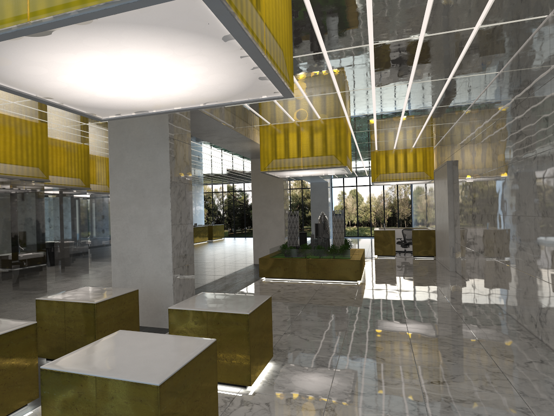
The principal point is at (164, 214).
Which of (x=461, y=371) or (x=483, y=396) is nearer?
(x=483, y=396)

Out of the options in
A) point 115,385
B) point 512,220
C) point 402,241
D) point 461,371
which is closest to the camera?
point 115,385

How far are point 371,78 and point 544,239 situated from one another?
5.37 metres

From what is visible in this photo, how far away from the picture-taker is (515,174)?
33.9 feet

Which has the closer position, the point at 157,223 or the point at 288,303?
the point at 157,223

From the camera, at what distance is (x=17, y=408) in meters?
6.03

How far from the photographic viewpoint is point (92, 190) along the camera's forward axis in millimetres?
24269

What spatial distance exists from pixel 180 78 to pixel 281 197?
1864 centimetres

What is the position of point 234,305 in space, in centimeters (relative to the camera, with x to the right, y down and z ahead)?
(108, 141, 721)

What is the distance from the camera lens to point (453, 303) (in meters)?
12.6

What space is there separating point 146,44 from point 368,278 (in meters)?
16.0

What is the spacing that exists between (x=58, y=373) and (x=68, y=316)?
12.1ft

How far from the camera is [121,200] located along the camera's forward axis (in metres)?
11.1

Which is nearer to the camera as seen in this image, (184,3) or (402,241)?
(184,3)

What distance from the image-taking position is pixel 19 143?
49.0ft

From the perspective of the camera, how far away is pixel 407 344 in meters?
8.86

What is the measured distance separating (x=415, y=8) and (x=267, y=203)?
1602 cm

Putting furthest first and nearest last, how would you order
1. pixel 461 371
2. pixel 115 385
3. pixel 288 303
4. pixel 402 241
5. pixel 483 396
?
1. pixel 402 241
2. pixel 288 303
3. pixel 461 371
4. pixel 483 396
5. pixel 115 385

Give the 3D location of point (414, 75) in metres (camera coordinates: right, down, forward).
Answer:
(6.17, -3.45, 11.38)

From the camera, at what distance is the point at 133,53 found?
4.43 metres

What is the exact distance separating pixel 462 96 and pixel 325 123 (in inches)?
165

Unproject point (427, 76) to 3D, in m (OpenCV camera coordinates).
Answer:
(6.58, -3.45, 11.54)

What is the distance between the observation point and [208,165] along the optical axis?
1231 inches
